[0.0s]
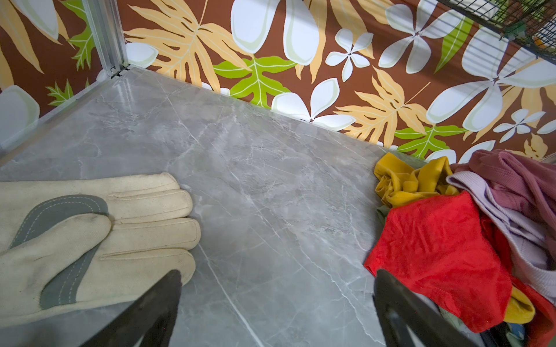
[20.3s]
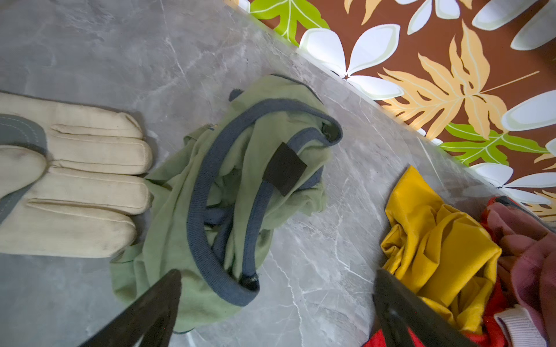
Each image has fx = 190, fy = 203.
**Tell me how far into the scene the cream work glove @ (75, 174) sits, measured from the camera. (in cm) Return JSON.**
{"estimate_cm": 19}

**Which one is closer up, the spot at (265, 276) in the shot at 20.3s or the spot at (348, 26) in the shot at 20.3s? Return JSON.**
{"estimate": "spot at (265, 276) in the shot at 20.3s"}

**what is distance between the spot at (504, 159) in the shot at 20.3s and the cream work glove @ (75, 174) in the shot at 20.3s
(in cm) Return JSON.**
{"estimate_cm": 75}

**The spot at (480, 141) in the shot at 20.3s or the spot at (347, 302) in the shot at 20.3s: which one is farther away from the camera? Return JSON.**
{"estimate": "spot at (480, 141) in the shot at 20.3s"}

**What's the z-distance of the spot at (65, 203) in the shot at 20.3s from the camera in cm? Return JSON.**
{"estimate_cm": 18}

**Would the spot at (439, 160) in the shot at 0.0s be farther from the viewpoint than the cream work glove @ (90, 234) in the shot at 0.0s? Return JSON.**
{"estimate": true}

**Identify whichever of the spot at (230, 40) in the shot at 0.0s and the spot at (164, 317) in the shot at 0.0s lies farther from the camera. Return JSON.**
{"estimate": "spot at (230, 40) in the shot at 0.0s"}

